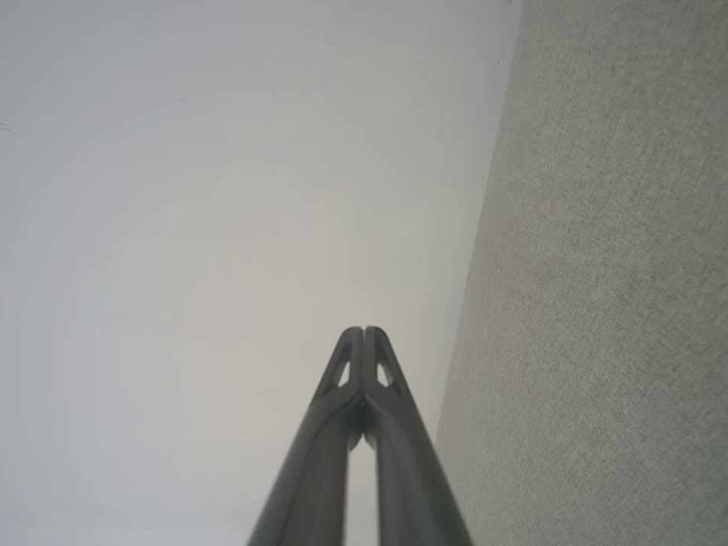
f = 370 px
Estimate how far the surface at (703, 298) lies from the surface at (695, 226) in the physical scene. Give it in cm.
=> Approximately 3 centimetres
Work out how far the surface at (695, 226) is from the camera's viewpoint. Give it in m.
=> Approximately 0.14 metres
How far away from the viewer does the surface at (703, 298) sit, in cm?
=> Approximately 13 centimetres
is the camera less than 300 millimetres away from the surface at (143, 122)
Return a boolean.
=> False
